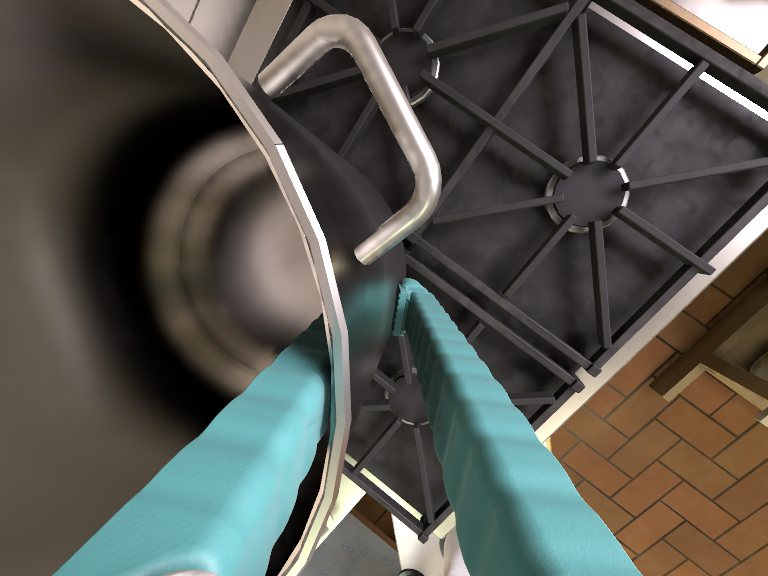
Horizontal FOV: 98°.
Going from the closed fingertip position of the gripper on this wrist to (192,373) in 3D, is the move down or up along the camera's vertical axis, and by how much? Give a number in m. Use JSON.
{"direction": "down", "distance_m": 0.089}

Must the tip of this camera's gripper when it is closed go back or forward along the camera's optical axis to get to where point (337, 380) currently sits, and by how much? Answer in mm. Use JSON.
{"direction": "back", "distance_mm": 193}

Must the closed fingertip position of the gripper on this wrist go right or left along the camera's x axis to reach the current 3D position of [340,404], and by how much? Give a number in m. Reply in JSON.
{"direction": "left", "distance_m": 0.021}

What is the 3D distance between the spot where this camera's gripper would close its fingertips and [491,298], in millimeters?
211

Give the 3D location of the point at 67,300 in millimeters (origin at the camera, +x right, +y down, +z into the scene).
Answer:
(-296, 12, 311)

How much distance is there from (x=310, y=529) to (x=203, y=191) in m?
0.425

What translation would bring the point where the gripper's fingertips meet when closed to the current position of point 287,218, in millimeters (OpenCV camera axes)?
(-127, -101, 116)

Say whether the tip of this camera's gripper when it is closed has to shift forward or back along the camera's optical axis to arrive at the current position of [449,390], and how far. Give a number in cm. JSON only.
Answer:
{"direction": "back", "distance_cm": 17.8}

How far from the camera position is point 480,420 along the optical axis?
0.334 feet

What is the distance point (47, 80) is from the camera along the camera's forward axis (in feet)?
0.674

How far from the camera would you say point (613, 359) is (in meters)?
0.473

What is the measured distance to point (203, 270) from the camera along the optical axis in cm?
44.7

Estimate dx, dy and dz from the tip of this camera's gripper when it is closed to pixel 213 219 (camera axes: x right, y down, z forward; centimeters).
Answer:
(-22.8, -10.3, 13.0)

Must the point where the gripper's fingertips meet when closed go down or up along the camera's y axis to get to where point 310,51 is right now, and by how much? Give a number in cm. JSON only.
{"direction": "up", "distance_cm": 10.0}

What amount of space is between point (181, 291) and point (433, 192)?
0.443 m

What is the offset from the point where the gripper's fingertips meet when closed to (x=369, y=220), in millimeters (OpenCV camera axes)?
(-16, -58, -83)

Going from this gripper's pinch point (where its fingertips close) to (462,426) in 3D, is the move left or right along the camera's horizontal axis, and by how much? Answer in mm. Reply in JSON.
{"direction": "right", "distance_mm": 19}

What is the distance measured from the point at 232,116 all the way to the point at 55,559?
1.113 feet

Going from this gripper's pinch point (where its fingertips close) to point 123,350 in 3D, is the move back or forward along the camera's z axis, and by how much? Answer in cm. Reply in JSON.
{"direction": "forward", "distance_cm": 4.7}

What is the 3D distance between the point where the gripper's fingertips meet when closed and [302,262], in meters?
0.172
